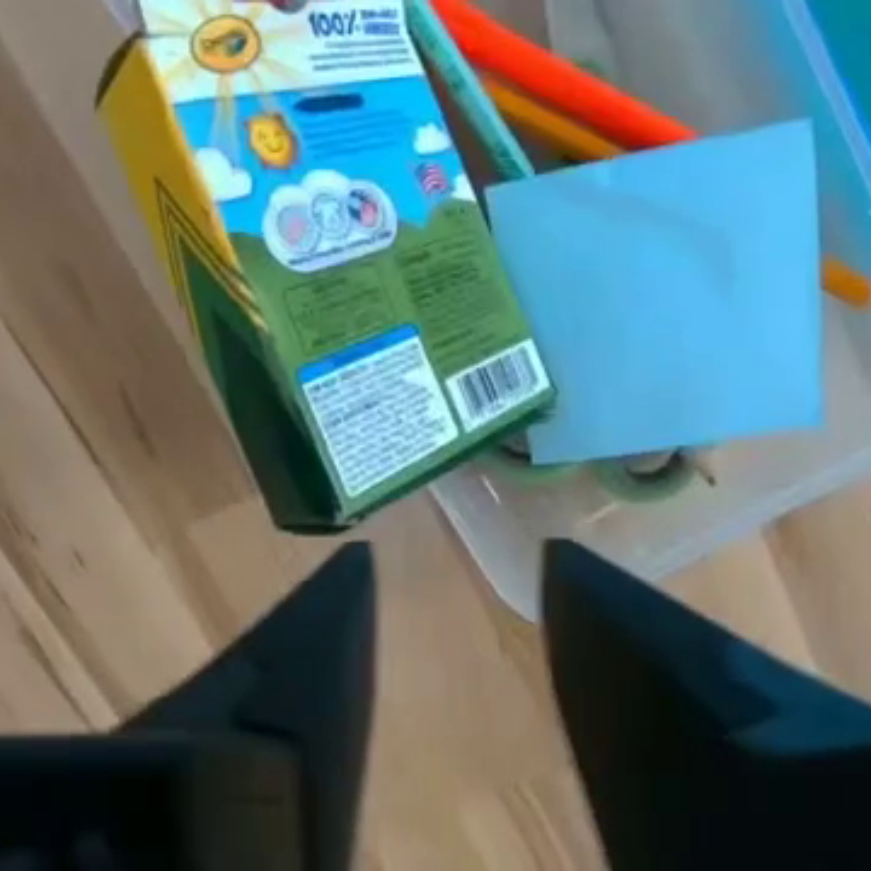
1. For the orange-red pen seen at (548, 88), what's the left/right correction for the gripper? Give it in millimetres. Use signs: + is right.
29
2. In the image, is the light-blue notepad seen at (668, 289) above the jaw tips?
yes
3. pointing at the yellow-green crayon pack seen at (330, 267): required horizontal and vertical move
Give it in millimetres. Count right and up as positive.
(-23, 32)
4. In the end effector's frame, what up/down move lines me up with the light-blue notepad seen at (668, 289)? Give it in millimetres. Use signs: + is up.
24
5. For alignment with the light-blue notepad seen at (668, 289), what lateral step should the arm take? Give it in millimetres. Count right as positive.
55
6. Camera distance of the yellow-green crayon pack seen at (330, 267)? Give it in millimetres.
156
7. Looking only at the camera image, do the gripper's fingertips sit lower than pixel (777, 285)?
yes
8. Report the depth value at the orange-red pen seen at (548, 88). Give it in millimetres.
199
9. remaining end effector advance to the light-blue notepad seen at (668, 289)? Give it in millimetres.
90
